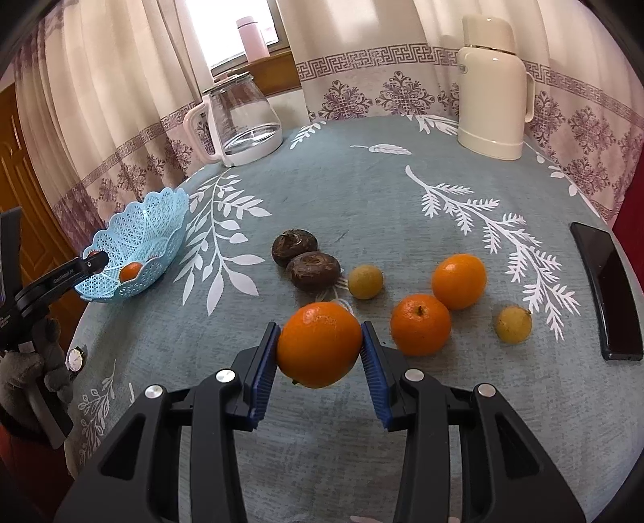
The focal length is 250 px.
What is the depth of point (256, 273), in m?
0.237
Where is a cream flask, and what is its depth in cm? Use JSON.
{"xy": [493, 88], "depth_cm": 22.3}
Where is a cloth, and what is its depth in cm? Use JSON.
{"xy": [362, 193], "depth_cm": 28.6}
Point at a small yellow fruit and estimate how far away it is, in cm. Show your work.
Pixel: (365, 282)
Edges: (347, 282), (384, 282)
Span in pixels = 384 - 347 = 37 px
Physical span ≈ 2.7 cm
Distance = focal length * physical span / span in pixels = 250 * 2.7 / 37 = 18.2 cm
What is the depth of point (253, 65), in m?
0.502
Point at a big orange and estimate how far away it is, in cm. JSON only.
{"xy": [319, 344], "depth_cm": 9.6}
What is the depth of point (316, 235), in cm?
25.5
